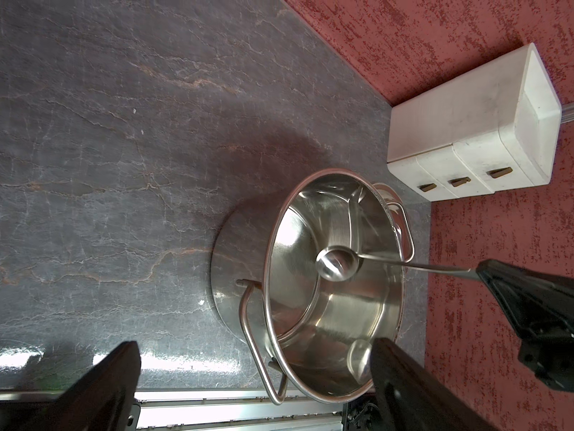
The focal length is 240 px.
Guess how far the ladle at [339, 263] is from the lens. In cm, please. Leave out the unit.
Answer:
44.4
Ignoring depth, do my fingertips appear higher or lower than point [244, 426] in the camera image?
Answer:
higher
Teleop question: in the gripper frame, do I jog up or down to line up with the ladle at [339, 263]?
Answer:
down
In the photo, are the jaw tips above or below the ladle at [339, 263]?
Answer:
below
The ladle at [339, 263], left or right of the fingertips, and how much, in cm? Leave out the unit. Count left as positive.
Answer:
-15.4
